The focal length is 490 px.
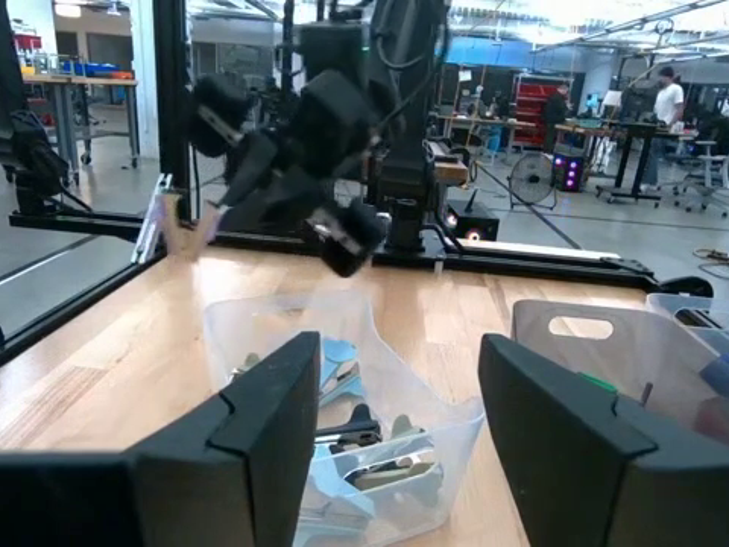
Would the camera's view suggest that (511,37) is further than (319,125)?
Yes

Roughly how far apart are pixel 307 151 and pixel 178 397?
22.5 centimetres

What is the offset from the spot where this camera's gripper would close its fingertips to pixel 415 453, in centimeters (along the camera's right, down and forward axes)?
(2.0, 8.4, 17.1)

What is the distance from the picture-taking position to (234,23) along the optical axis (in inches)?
146.17

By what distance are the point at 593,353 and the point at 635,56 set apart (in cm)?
520.6

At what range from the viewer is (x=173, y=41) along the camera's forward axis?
69.1 cm

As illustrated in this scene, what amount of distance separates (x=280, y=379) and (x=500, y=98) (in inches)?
197.50

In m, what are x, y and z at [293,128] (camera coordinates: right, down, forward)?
(-0.053, -0.109, 0.372)

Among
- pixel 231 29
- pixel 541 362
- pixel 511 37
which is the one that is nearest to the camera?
pixel 541 362

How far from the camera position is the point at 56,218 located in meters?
0.795

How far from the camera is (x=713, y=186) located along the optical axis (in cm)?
457.8

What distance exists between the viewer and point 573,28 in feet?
14.882

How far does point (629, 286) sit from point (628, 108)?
15.608 ft

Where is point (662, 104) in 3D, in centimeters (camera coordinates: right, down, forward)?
(278.2, -157.9, 459.3)

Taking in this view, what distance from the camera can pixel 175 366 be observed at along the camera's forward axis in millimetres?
446

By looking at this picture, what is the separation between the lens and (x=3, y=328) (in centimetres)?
47.0

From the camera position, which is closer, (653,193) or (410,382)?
(410,382)

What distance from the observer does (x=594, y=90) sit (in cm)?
469.1

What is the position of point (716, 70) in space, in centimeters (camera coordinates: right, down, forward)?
(322.4, -185.8, 451.6)

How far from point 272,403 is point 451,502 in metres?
0.264

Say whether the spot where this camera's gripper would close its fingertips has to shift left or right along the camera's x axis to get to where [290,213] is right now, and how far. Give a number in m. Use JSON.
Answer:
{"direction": "left", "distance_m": 0.066}

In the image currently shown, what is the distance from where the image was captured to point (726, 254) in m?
3.478

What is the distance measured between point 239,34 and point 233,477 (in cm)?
421.7

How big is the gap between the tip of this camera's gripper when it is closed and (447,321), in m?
0.486

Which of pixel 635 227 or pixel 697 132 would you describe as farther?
pixel 697 132

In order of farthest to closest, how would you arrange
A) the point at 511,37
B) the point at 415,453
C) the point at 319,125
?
1. the point at 511,37
2. the point at 319,125
3. the point at 415,453

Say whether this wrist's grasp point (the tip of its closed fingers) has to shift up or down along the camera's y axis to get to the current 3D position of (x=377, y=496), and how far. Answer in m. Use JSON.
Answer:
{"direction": "down", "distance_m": 0.108}
